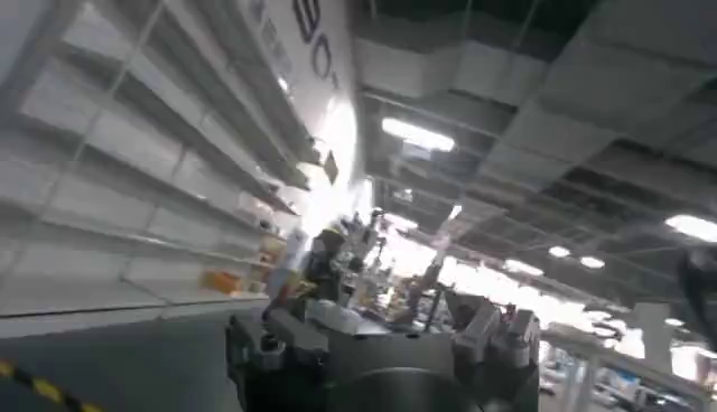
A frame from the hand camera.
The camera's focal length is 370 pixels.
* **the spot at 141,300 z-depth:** 210 centimeters
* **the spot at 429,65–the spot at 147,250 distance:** 412 centimeters
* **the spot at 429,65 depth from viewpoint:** 500 centimeters
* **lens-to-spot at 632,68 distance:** 316 centimeters
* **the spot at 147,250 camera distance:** 246 centimeters
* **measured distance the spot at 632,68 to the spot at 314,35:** 311 centimeters
